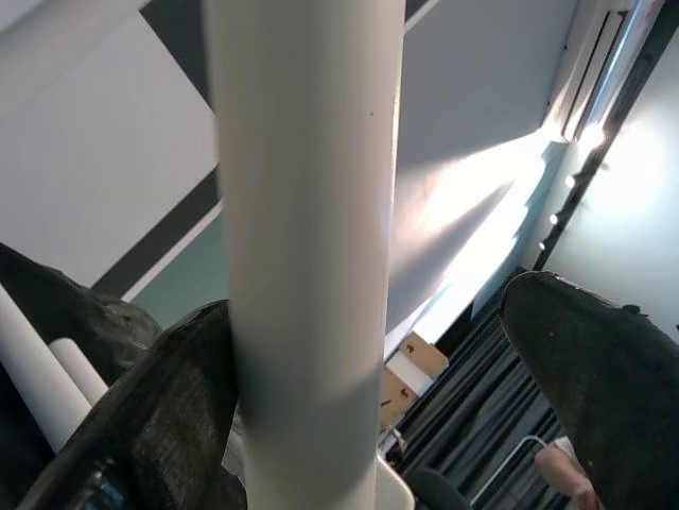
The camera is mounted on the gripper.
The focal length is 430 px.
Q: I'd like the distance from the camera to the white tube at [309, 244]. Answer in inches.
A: About 2.9in
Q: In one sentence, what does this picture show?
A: A smooth white tube runs through the middle of a tilted indoor view, with dark gripper fingers on either side.
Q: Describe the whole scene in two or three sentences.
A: The view is tilted and looks into a room with pale surfaces, bright light on the right and dark, curtain-like folds lower down. A white tube stands out in the foreground between dark gripper fingers, with more white tube-like pieces at the left. Part of a person's arm shows near the bottom right.
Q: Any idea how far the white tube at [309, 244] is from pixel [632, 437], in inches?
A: About 2.2in
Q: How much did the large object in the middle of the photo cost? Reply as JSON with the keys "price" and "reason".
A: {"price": null, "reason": "A photo alone can't show what the object cost."}
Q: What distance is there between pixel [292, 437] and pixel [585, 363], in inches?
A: About 2.2in
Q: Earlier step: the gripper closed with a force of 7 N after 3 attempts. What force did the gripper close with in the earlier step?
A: It closed with a force of 7 N.
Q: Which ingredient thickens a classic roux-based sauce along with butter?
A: Flour
